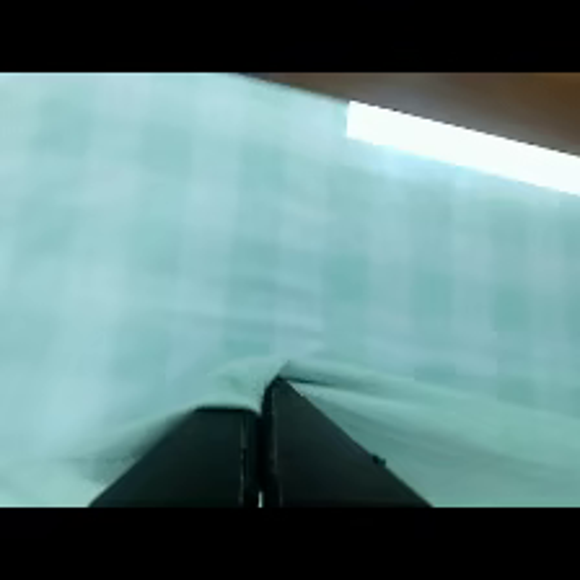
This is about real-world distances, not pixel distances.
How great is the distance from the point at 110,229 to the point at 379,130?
244 millimetres

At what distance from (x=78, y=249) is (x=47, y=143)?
0.269 ft

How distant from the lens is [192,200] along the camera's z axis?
47.4 centimetres

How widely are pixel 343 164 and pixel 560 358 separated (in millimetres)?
246

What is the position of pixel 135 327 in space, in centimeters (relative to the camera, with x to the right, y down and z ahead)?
(-9.4, 1.9, 43.3)

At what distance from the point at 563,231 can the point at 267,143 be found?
0.919 ft

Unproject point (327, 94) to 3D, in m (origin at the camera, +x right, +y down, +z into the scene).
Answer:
(0.048, -0.174, 0.525)

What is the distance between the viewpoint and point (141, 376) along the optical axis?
42.6cm

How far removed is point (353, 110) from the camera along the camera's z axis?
1.734 ft

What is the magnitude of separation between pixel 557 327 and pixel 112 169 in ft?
1.275

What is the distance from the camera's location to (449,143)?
1.797 ft

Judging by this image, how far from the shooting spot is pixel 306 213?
499 mm

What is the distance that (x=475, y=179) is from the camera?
552mm

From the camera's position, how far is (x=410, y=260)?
1.679ft

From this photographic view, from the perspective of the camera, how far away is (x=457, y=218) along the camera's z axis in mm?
535

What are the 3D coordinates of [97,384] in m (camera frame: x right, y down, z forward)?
(-0.116, 0.057, 0.417)

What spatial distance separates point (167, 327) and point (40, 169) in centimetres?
14.3

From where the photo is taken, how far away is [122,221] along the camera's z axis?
0.449m
